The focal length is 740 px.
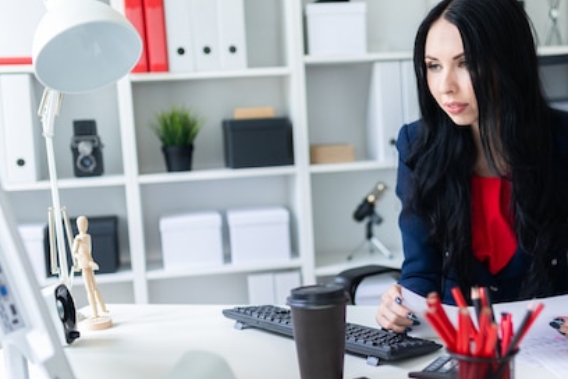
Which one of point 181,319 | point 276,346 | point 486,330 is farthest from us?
point 181,319

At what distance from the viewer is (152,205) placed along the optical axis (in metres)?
3.00

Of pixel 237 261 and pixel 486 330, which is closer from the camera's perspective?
pixel 486 330

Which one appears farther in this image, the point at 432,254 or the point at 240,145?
the point at 240,145

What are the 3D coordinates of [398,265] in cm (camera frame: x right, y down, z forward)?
(43, 28, 273)

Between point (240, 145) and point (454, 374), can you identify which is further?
point (240, 145)

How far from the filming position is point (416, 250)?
162cm

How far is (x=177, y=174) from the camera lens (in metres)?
2.72

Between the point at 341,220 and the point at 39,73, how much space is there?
2035mm

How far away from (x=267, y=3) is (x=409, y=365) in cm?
213

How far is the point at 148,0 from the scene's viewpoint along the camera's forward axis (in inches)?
103

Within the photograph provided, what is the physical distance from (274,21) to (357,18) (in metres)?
0.39

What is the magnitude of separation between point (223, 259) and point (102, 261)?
1.41ft

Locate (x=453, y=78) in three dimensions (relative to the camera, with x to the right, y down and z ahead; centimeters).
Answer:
(33, -21, 141)

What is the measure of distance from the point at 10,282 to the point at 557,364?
30.8 inches

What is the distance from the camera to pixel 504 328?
854 millimetres

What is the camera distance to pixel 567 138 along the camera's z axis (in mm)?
1569

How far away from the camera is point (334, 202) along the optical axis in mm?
3087

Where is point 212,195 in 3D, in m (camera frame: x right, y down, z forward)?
(-0.29, 0.03, 3.02)

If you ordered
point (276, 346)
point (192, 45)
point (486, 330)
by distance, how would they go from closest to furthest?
1. point (486, 330)
2. point (276, 346)
3. point (192, 45)

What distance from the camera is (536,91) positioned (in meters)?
1.53

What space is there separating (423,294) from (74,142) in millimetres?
1640

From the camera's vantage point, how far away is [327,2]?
2764mm
